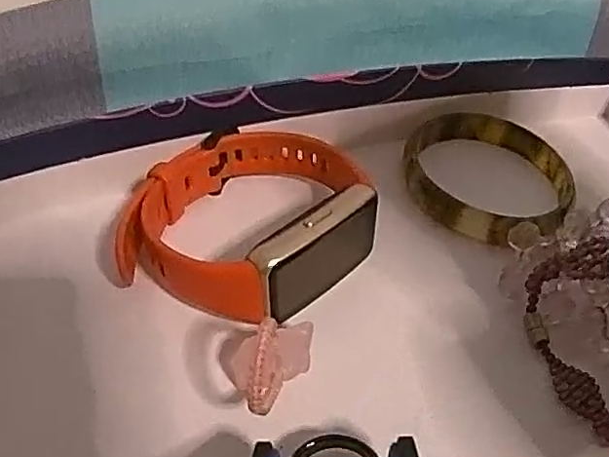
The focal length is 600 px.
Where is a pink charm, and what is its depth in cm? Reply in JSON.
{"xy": [275, 356], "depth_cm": 14.5}
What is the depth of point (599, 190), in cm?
21.0
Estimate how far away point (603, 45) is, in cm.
29.0
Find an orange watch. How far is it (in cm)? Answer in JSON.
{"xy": [313, 250], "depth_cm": 15.0}
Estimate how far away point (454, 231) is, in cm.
18.6
